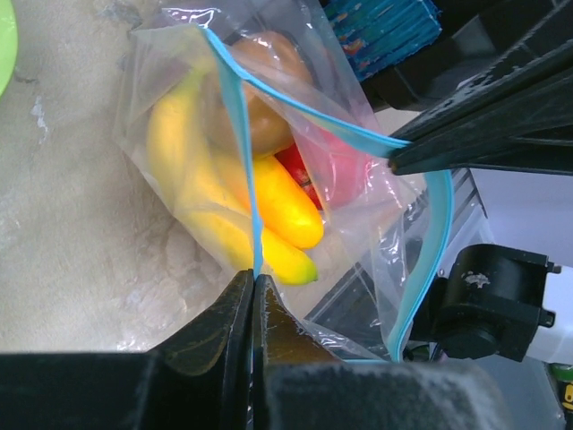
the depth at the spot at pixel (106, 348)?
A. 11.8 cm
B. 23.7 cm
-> B
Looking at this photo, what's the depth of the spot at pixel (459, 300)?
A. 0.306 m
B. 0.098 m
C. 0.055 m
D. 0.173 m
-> A
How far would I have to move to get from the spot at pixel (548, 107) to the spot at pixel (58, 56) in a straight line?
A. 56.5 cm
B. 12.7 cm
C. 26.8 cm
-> C
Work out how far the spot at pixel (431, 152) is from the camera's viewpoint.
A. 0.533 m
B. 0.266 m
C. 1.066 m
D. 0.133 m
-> D
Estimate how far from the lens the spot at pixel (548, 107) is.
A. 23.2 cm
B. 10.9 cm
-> B
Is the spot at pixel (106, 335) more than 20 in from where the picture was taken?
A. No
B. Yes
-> A
